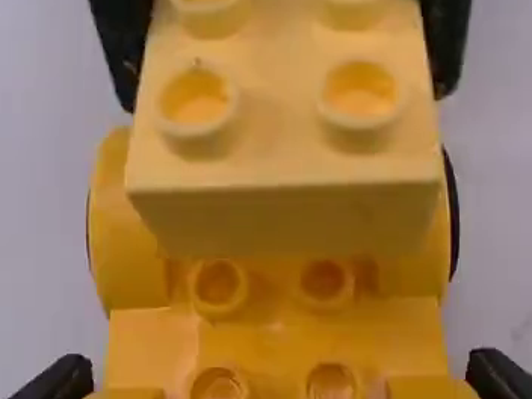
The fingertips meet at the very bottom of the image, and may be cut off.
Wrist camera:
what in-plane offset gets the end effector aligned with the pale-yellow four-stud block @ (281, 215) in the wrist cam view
0.0 cm to the left; 4.0 cm up
